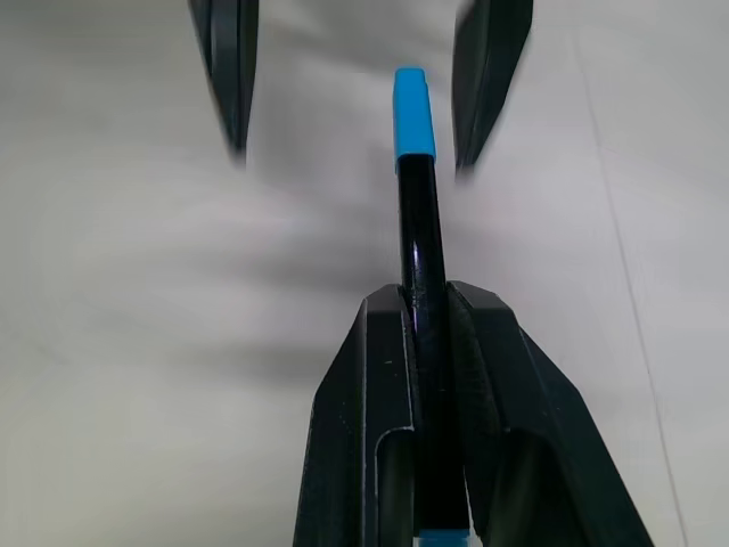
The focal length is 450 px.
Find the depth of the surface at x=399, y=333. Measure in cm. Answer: 7.2 cm.
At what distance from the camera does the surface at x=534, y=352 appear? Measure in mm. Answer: 69 mm.
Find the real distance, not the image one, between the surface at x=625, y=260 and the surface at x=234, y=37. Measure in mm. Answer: 279 mm.
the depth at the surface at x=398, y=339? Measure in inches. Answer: 2.8 in.
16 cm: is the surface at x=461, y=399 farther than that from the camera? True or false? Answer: False.
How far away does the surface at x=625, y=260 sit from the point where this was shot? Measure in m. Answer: 0.294 m.
